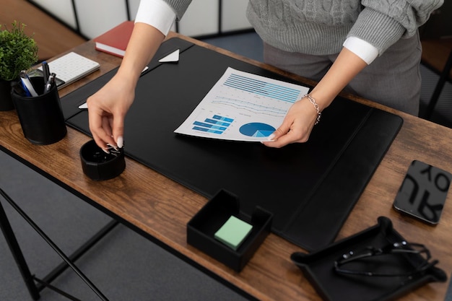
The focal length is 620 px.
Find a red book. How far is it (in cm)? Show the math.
Position in the image: (115, 39)
Edge pixels: (100, 50), (133, 25)
Size in the image = √((133 − 100)² + (50 − 25)²) = 41 px
True size ≈ 10.2 cm
Distance from the camera = focal length × true size / size in the image = 620 × 10.2 / 41 = 154.2 cm
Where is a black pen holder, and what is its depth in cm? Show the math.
Position in the image: (40, 114)
Edge pixels: (30, 78), (51, 143)
Size in the image = √((51 − 30)² + (143 − 78)²) = 68 px
True size ≈ 12.9 cm
Distance from the camera = focal length × true size / size in the image = 620 × 12.9 / 68 = 117.6 cm
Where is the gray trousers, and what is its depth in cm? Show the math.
Position in the image: (372, 79)
Edge pixels: (263, 58), (419, 81)
Size in the image = √((419 − 263)² + (81 − 58)²) = 158 px
True size ≈ 37.5 cm
Distance from the camera = focal length × true size / size in the image = 620 × 37.5 / 158 = 147.2 cm
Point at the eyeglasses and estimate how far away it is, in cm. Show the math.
Position in the image: (392, 250)
Edge pixels: (334, 265), (437, 260)
Size in the image = √((437 − 334)² + (265 − 260)²) = 103 px
True size ≈ 16.7 cm
Distance from the camera = focal length × true size / size in the image = 620 × 16.7 / 103 = 100.5 cm
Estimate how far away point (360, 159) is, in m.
1.19
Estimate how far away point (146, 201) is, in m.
1.10
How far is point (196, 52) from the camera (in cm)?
150.7
